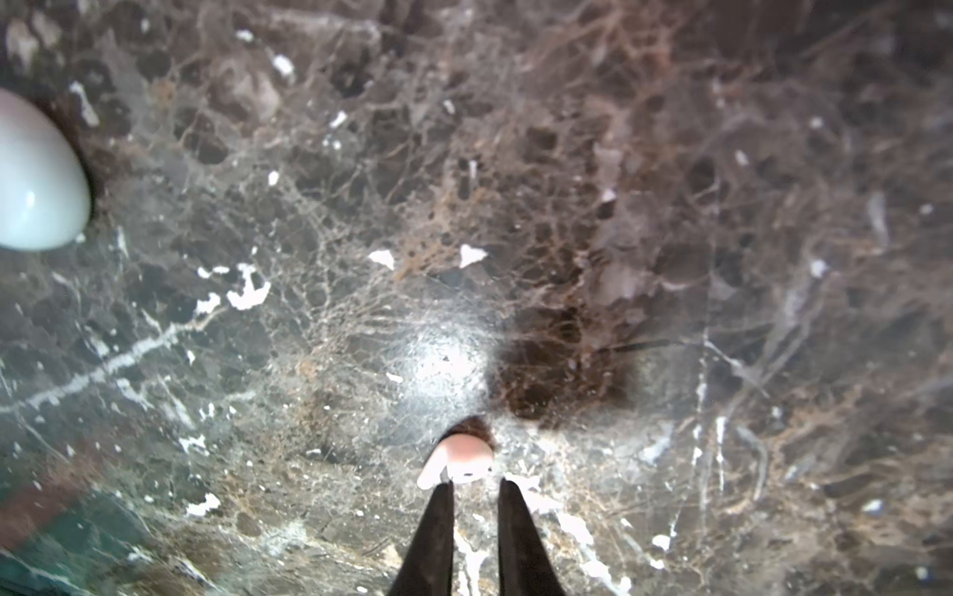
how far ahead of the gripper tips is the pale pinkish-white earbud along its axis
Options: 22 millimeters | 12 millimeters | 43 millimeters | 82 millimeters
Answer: 22 millimeters
